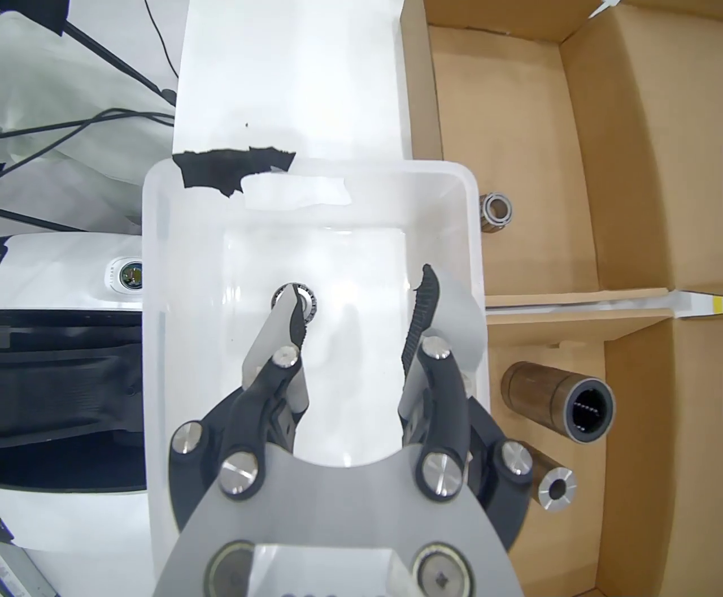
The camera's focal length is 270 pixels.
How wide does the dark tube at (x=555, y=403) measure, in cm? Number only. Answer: 4.7
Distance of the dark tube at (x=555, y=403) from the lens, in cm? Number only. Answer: 19.2
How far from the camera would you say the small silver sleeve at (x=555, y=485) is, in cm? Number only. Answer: 20.4
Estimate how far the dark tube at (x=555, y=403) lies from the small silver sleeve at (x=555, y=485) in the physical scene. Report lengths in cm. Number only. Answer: 7.7
